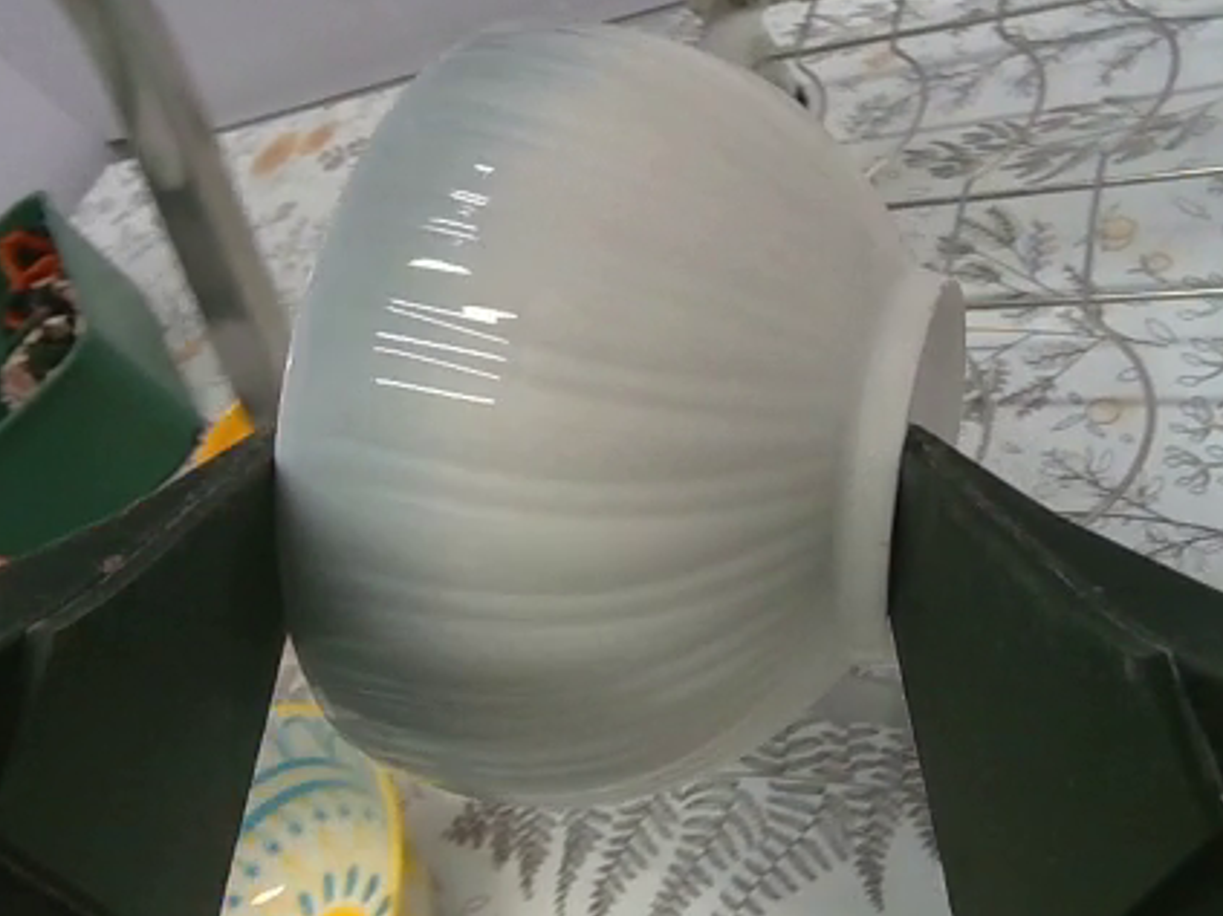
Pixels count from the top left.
width (the white ribbed bowl located at column 623, row 345) (cm): 7.2
depth reading for the white ribbed bowl located at column 623, row 345 (cm): 12.3
the yellow-rimmed bowl located at column 328, row 908 depth value (cm): 34.3
the yellow-rimmed bowl located at column 328, row 908 / the white ribbed bowl located at column 623, row 345 distance (cm): 29.6
